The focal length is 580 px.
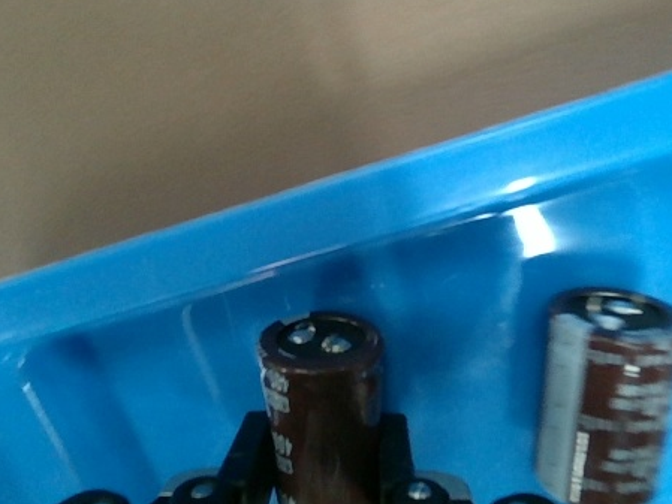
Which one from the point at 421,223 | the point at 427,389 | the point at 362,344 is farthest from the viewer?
the point at 427,389

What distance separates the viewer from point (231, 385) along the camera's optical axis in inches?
6.39

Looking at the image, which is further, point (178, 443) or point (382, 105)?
point (178, 443)

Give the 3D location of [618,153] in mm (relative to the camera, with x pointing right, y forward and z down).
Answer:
(51, 102, -18)

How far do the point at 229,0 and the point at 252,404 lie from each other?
105mm

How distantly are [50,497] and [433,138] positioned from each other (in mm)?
147

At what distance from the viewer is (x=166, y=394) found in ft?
0.543

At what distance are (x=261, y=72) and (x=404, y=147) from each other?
0.039m

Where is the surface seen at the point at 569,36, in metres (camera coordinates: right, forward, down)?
(0.053, 0.128, -0.049)

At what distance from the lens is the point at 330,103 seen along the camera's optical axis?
13.9 cm

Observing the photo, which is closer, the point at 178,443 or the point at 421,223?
the point at 421,223

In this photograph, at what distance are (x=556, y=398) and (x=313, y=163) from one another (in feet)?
0.263

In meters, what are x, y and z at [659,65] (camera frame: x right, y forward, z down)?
(0.074, 0.128, -0.043)

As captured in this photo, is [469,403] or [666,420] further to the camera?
[469,403]

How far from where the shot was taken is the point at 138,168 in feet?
0.488

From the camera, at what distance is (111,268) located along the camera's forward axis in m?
0.120

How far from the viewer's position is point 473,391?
0.512 feet

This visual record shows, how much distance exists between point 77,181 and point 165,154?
0.025 m

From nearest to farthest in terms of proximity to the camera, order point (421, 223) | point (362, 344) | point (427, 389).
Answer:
point (421, 223) < point (362, 344) < point (427, 389)

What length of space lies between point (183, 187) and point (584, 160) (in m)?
0.096

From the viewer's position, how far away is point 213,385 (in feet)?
0.534

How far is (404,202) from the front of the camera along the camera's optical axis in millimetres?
110

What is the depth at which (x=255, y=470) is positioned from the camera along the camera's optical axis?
0.439 ft
